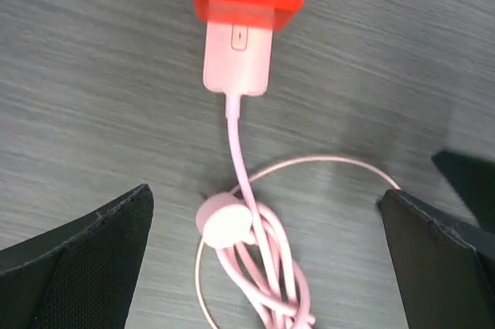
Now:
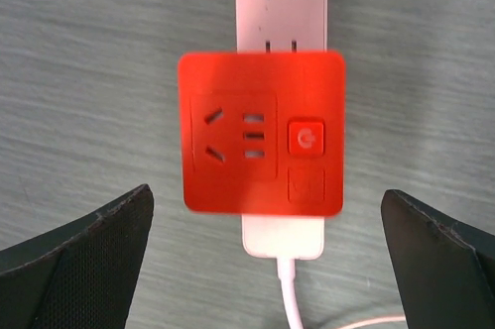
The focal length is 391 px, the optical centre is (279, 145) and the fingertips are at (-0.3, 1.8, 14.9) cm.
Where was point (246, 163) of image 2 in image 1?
out of view
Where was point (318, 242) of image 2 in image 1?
[263, 81]
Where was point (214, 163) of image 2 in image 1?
out of view
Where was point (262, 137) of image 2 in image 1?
out of view
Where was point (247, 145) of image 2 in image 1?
out of view
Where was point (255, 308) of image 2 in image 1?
[198, 156]
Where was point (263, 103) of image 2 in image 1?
out of view
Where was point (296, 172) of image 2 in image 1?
out of view
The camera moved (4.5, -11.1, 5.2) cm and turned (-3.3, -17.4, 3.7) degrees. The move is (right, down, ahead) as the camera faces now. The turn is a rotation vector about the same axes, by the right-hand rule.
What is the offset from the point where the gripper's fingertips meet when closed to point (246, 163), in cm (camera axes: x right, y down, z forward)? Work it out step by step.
Same point in image 1: out of view, so can't triangulate
Estimated depth ≈ 13.9 cm
Right of the camera = (x − centre x) × depth / focal length = (246 − 279) × 13.9 / 391 = -1.2 cm
Down from the camera = (y − centre y) × depth / focal length = (163 − 145) × 13.9 / 391 = 0.6 cm
From the fingertips = (right, down, depth) − fingertips = (-1.2, 0.6, 13.9) − (-0.3, 1.8, 14.9) = (-0.9, -1.2, -1.0) cm
Is that point where the fingertips would close? maybe
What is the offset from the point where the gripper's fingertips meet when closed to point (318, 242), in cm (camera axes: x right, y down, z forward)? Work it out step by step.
Same point in image 1: (263, 81)
Lens distortion: small
Without the rotation = (263, 81) rotated by (3.3, 17.4, -3.7) degrees = (379, 52)
Parallax in y = 52 − 242 = -190 px
Pixels from centre = 52 − 145 = -93 px
Depth = (focal length × move down − pixels from centre × move ahead) / parallax = (391 × (-11.1) − (-93) × 5.2) / (-190) = (-4340.1 − (-483.6)) / (-190) = -3856.5 / (-190) = 20.3 cm
Right of the camera = (x − centre x) × depth / focal length = (318 − 279) × 20.3 / 391 = 2.0 cm
Down from the camera = (y − centre y) × depth / focal length = (242 − 145) × 20.3 / 391 = 5.0 cm
From the fingertips = (right, down, depth) − fingertips = (2.0, 5.0, 20.3) − (-0.3, 1.8, 14.9) = (2.3, 3.2, 5.4) cm
Is that point where the fingertips would close? no
